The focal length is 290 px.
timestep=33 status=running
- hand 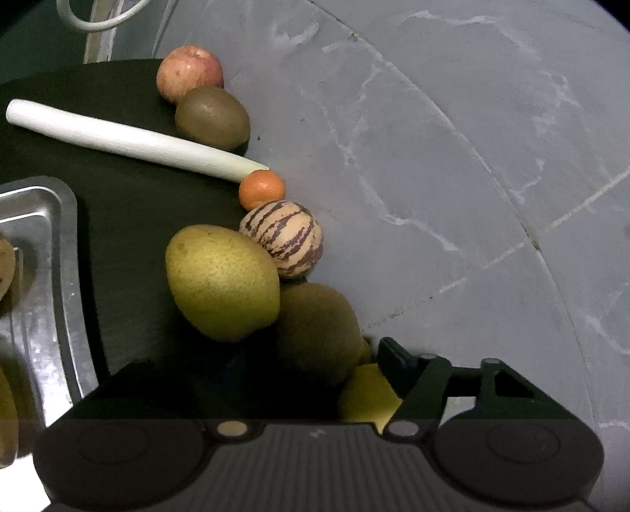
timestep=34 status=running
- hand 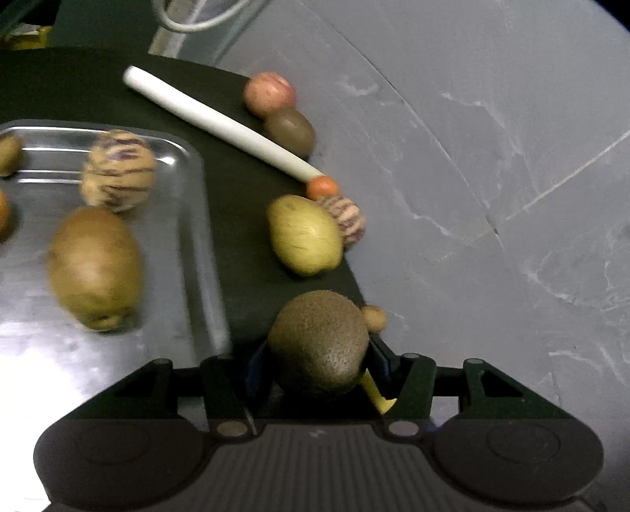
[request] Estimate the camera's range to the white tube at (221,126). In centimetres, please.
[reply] 23.7 cm
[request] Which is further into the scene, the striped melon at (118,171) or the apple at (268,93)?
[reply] the apple
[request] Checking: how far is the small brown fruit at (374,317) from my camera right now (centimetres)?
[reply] 24.6 cm
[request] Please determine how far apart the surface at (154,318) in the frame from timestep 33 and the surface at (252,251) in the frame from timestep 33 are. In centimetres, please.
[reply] 6.8 cm
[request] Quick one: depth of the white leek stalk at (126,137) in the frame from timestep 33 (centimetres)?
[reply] 15.1 cm
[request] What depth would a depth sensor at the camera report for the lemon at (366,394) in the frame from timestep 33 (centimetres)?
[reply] 14.0 cm
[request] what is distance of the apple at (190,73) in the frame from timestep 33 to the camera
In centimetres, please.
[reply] 18.2 cm
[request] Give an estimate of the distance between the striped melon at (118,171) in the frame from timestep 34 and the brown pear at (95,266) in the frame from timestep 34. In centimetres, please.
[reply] 6.1 cm
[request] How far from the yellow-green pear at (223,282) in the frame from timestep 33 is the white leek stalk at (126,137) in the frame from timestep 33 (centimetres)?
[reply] 13.5 cm
